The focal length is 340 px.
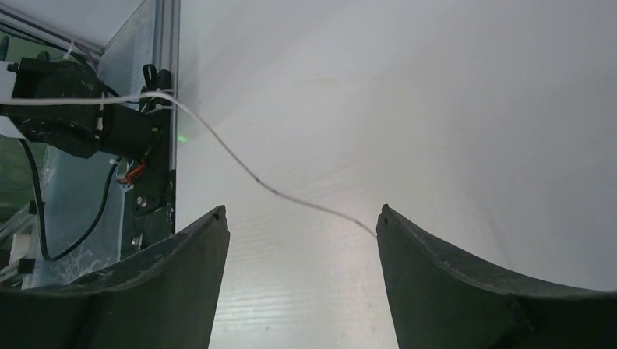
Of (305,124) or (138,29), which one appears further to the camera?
(138,29)

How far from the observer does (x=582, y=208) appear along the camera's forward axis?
162 mm

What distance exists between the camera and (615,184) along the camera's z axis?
0.157 meters

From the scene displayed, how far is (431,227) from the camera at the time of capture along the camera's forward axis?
0.205m

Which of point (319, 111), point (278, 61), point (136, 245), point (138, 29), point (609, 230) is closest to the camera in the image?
point (609, 230)

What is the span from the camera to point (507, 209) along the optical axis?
0.182 meters

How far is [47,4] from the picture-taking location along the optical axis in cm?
58.9

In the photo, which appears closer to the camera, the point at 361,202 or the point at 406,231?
the point at 406,231

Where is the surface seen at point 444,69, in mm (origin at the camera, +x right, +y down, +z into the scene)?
(90, -69, 222)

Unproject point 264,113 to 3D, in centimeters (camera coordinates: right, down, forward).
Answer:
(-4.3, -5.9, 32.7)

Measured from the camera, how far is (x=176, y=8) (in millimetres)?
509

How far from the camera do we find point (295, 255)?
26.5 centimetres

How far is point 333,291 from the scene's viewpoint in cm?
23.7

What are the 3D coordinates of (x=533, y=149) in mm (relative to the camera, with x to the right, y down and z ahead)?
(121, -14, 180)

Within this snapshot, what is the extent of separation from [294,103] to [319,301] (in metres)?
0.168

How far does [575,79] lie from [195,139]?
1.156 feet

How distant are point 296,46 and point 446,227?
0.705ft

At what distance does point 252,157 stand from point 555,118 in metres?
0.237

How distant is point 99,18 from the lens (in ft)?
2.049

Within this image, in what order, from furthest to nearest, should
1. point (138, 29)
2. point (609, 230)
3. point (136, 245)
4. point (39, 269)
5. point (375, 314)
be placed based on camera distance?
point (39, 269) > point (138, 29) > point (136, 245) > point (375, 314) > point (609, 230)

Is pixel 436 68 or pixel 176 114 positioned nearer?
pixel 436 68

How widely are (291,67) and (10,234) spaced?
898 mm

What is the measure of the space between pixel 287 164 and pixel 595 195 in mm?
205
